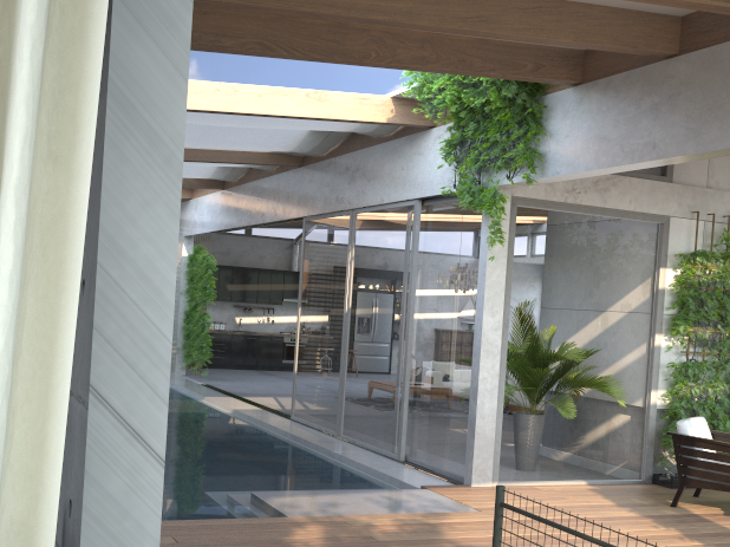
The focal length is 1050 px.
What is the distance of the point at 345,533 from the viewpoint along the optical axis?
7112 mm

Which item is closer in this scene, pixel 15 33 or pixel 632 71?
pixel 15 33

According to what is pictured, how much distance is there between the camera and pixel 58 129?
5.80 feet

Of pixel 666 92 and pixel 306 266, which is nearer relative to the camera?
pixel 666 92

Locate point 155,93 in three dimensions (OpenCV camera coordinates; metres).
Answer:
(-0.37, -0.31, 1.91)

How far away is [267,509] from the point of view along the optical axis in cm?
808

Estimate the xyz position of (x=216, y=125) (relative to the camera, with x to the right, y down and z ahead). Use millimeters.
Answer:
(-1544, -1542, 11283)

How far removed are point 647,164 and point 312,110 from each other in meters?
3.78

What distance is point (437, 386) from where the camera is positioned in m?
10.3

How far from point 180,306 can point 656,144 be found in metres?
15.1

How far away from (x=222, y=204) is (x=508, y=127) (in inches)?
404

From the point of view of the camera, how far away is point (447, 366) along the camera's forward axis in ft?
33.3

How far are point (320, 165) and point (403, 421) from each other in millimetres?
4256

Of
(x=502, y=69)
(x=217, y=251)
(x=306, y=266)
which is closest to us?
(x=502, y=69)

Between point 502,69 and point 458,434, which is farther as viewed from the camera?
point 458,434

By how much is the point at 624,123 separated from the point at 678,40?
74 cm

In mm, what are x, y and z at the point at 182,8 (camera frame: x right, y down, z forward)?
(-321, -468, 1926)

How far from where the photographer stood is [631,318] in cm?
1004

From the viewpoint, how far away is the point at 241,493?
890cm

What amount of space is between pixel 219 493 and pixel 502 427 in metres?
2.61

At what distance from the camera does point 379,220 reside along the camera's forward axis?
11.8m

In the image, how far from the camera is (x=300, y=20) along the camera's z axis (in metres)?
7.34

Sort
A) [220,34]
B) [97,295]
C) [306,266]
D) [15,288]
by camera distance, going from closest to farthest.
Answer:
[15,288], [97,295], [220,34], [306,266]
